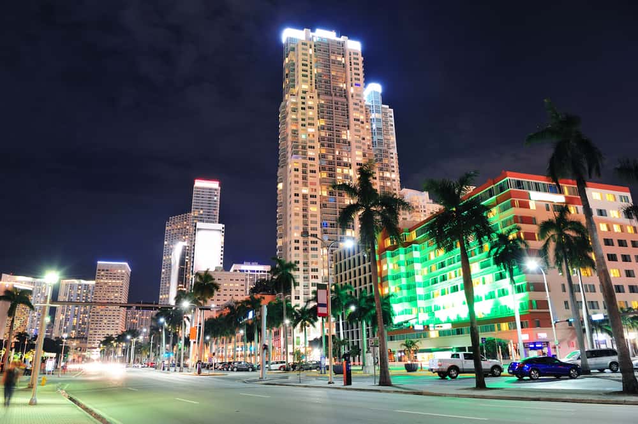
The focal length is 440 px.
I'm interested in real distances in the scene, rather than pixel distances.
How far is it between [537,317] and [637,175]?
61.7 m

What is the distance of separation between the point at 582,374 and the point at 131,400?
36.3 meters

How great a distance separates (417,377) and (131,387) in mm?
25395

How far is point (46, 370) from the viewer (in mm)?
68438

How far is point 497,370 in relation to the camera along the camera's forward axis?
38.1 metres

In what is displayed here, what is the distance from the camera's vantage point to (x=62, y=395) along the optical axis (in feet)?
92.5

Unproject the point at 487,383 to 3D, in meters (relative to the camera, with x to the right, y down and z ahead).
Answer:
(11.81, 12.06, 30.91)

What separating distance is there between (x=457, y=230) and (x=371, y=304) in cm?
5096

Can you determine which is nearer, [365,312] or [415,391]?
[415,391]

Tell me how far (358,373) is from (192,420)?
1720 inches

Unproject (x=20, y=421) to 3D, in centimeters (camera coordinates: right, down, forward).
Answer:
(-1023, 720, 1509)

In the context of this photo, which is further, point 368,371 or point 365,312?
point 365,312

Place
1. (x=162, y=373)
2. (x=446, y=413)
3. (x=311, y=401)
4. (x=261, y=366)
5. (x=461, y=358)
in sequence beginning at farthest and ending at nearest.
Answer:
1. (x=162, y=373)
2. (x=261, y=366)
3. (x=461, y=358)
4. (x=311, y=401)
5. (x=446, y=413)

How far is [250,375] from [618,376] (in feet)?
152

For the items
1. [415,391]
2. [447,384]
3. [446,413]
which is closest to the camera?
[446,413]

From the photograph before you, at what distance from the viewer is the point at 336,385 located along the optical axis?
3312cm

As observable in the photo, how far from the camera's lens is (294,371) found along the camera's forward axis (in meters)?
71.8

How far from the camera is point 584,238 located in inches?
1754

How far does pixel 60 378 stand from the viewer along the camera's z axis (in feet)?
198

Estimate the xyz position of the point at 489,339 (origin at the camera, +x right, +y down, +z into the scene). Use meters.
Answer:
(31.00, 23.17, 79.88)

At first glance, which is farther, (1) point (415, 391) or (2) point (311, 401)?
(1) point (415, 391)

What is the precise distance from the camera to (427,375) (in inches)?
1832

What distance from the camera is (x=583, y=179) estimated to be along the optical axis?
24.8 metres
